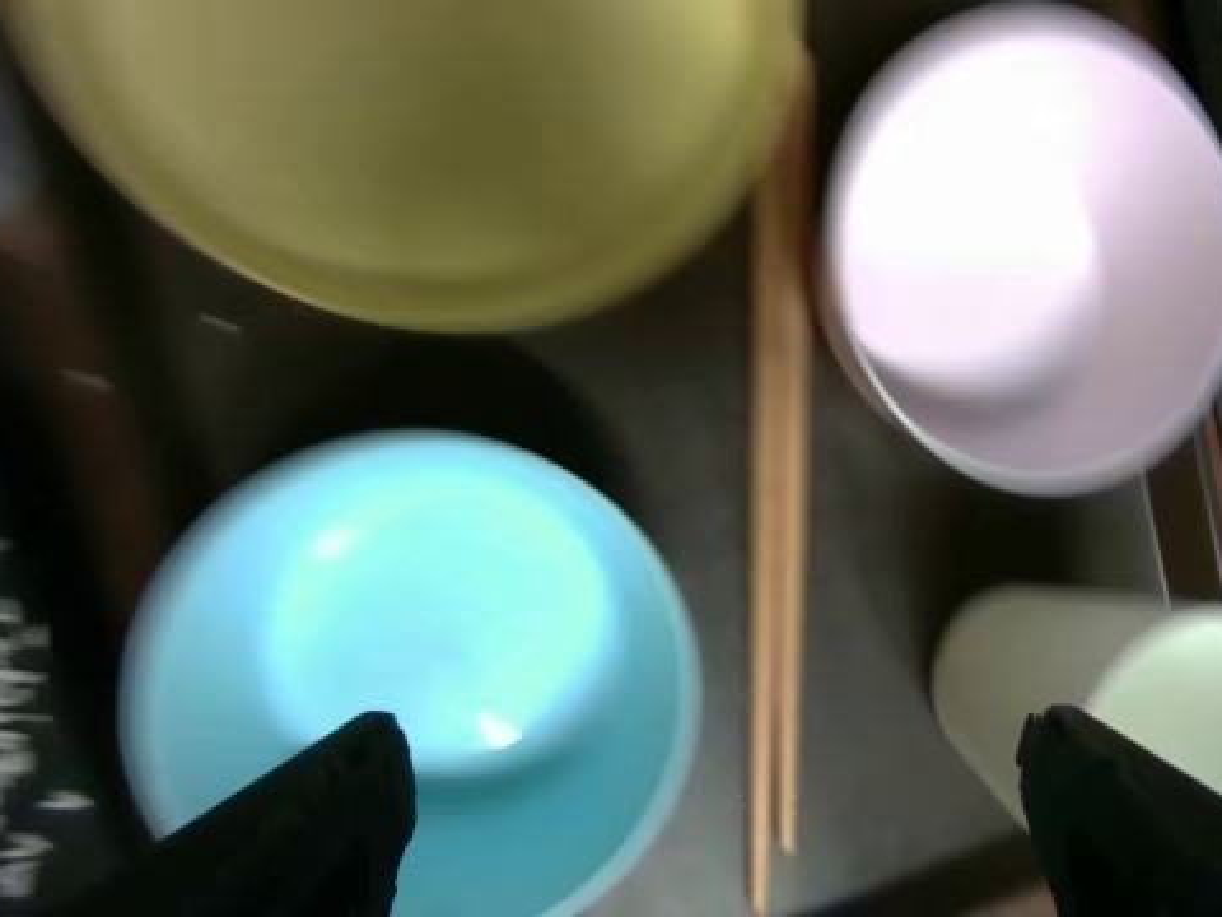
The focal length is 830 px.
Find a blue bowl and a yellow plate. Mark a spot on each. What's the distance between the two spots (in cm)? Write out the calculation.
Blue bowl: pixel (413, 582), depth ~ 22.5 cm
Yellow plate: pixel (454, 164), depth ~ 22.5 cm
Offset across the image ~ 11.5 cm
Depth offset = 22.5 - 22.5 = 0.0 cm
Straight-line distance = sqrt(offset across the image**2 + depth offset**2) = sqrt(11.5**2 + 0.0**2) = 11.5 cm
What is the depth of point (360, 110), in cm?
21.9
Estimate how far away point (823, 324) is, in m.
0.246
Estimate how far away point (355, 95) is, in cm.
21.9
